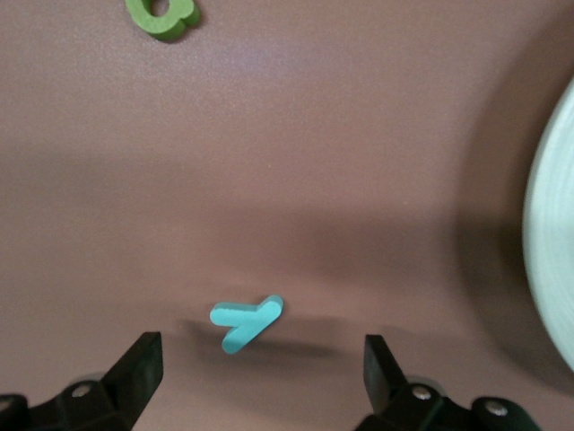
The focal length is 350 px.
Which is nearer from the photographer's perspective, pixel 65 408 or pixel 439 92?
pixel 65 408

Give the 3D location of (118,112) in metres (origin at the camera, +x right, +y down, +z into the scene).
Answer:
(-0.074, -0.045, 0.149)

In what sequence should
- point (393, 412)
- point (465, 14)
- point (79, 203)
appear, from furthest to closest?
point (79, 203) → point (465, 14) → point (393, 412)

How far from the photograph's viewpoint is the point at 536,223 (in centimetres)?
12.2

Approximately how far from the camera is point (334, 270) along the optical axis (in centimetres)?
15.7

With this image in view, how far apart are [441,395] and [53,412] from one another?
115mm

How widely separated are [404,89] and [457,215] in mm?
58

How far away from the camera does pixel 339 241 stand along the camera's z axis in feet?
0.507

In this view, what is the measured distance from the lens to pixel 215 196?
0.154 m

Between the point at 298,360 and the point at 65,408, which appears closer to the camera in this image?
the point at 65,408

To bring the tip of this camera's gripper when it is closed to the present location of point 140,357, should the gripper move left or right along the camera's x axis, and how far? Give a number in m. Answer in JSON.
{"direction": "left", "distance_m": 0.044}

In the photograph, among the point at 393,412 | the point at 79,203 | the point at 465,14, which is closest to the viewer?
the point at 393,412

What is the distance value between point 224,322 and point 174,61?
0.116 metres

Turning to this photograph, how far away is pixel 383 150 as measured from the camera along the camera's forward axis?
0.480 ft

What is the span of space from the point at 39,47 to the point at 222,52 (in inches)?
3.07

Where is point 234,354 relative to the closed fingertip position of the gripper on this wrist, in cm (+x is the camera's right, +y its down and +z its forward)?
(-1.6, 0.7, 0.4)

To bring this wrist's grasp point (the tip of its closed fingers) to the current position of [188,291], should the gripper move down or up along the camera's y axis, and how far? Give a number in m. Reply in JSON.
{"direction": "up", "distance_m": 0.025}

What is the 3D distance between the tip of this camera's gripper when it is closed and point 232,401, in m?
0.038

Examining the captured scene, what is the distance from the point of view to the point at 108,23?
0.466 ft

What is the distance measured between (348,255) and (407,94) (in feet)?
0.237

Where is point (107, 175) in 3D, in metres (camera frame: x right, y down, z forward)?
(-0.081, -0.018, 0.154)

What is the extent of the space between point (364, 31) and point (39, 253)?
176mm

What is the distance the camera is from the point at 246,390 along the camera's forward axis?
171 mm

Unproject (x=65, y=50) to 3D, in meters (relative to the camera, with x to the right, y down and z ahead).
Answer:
(-0.095, -0.070, 0.145)

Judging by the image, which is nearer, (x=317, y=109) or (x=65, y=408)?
(x=65, y=408)

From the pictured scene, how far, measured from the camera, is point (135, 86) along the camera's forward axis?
0.480ft

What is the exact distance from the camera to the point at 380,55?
139mm
